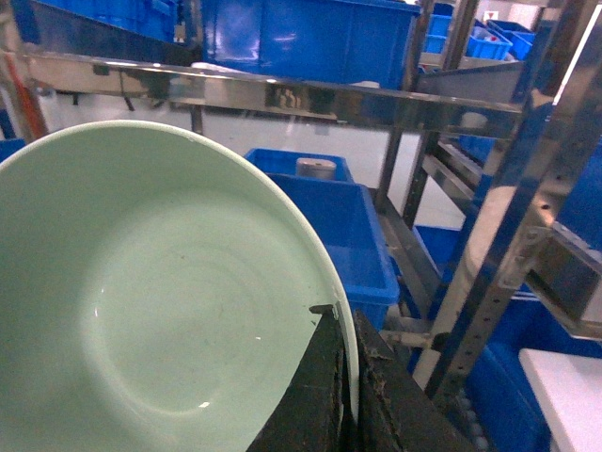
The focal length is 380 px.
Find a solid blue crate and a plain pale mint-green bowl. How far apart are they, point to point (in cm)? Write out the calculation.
Solid blue crate: at (337, 41), depth ≈ 81.7 cm
Plain pale mint-green bowl: at (164, 273), depth ≈ 13.2 cm
Difference in the image plane ≈ 44.6 cm
Depth difference = 81.7 - 13.2 = 68.5 cm
Distance = √(difference in the image plane² + depth difference²) = √(44.6² + 68.5²) = 81.7 cm
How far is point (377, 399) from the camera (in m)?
0.069
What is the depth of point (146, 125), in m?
0.082
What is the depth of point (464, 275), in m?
0.615
